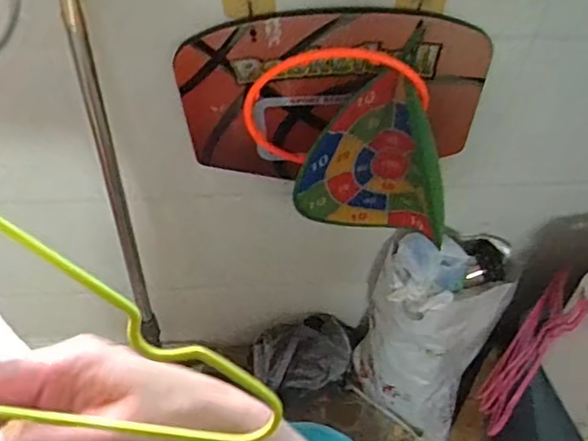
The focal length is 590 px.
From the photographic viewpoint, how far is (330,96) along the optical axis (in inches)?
31.19

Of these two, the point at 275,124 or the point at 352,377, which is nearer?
the point at 275,124

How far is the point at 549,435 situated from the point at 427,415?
0.29 meters

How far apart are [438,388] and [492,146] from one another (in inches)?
19.05

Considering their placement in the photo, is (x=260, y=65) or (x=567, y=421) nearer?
(x=260, y=65)

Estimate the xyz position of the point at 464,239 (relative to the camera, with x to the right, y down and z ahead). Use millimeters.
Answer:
(330, 36, 1129)

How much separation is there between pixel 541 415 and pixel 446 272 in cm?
29.7

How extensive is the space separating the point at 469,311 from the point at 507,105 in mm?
365

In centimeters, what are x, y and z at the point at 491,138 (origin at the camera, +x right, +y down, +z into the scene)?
(35.5, -14.8, 104.4)

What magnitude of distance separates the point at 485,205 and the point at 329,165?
0.39 m

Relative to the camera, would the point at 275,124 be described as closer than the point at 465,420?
Yes

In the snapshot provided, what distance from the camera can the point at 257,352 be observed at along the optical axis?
135.3 centimetres

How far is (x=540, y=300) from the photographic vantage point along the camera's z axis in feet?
3.50

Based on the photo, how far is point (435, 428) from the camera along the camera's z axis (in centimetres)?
128.0

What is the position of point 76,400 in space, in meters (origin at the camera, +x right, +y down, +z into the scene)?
(-0.098, 0.081, 0.272)

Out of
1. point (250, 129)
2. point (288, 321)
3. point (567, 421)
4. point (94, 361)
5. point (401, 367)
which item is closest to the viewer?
point (94, 361)

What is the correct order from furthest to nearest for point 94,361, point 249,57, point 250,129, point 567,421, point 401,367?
point 401,367, point 567,421, point 250,129, point 249,57, point 94,361

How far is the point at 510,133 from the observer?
3.361ft

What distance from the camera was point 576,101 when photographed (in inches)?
37.89

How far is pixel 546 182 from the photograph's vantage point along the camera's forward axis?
1039 mm

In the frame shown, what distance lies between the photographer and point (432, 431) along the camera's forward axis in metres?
1.29

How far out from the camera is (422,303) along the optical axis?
100.2 centimetres

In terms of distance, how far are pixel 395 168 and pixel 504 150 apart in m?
0.28
